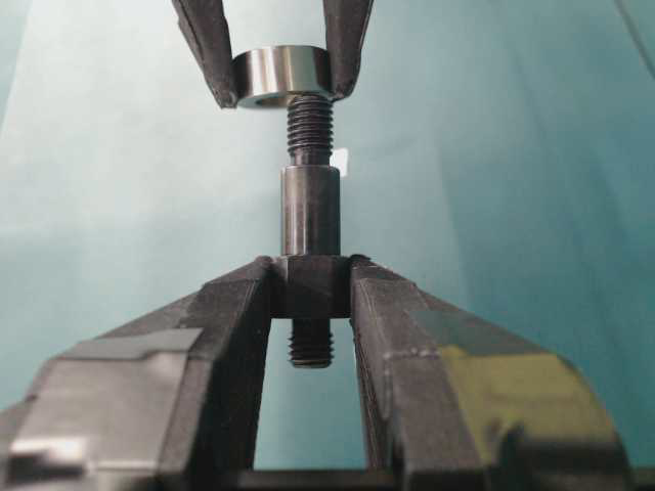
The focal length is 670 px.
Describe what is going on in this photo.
A dark gripper at the bottom holds a metal part with threaded ends upright between its jaws. Above it, two dark fingertips hold a shiny metal ring close to the upper threaded end. The background is a plain, pale blue-green surface.

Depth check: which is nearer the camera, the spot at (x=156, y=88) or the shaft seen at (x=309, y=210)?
Between the spot at (x=156, y=88) and the shaft seen at (x=309, y=210), the one more in the foreground is the shaft seen at (x=309, y=210).

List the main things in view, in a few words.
Metal ring, threaded shaft, two pairs of dark gripper fingers

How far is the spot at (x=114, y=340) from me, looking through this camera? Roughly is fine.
The z-distance from the camera to the spot at (x=114, y=340) is 10 centimetres.

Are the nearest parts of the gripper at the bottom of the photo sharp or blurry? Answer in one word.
Blurry

